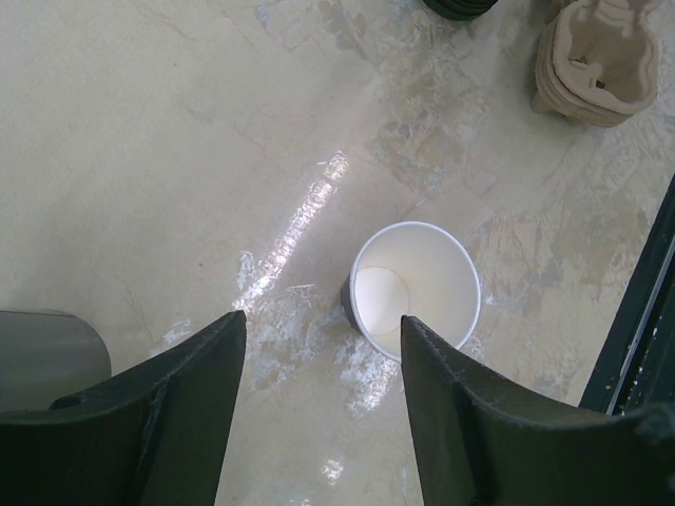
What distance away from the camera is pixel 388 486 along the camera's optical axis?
1.119 feet

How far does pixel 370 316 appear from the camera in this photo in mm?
360

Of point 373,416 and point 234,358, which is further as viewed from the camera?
point 373,416

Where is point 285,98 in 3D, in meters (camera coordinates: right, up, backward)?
(-0.055, 0.148, -0.384)

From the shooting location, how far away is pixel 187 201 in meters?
0.352

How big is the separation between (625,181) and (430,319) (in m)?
0.291

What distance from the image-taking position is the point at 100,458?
0.058 meters

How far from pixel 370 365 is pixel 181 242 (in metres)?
0.192

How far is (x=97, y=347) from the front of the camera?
311 mm

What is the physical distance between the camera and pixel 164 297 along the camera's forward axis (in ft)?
1.103

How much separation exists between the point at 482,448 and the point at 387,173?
342mm

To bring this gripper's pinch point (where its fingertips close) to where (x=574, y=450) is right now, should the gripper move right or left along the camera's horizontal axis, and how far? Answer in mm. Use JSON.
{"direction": "right", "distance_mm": 34}

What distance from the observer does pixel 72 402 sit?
0.074m

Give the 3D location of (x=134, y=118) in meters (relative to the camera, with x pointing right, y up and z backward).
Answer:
(-0.184, 0.121, -0.357)

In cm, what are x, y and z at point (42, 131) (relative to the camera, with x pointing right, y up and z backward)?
(-25.4, 10.5, -34.2)

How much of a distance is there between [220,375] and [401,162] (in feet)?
1.035

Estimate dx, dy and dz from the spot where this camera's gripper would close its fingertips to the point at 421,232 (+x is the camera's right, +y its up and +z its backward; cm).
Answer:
(6.0, 4.0, -12.8)

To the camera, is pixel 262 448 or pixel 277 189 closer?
pixel 262 448

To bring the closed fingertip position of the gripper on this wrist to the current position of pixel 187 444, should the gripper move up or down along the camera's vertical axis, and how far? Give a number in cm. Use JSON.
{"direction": "down", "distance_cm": 1.8}

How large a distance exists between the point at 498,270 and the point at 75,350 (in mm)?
354

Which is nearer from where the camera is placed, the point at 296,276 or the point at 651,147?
the point at 296,276

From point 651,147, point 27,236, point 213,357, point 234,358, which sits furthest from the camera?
point 651,147

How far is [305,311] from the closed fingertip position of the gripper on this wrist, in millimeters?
209

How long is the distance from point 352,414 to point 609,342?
0.864ft

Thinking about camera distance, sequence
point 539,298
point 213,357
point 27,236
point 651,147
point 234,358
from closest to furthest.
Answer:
point 213,357, point 234,358, point 27,236, point 539,298, point 651,147

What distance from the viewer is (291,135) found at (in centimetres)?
37.9

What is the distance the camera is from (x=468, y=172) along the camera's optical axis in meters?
0.404
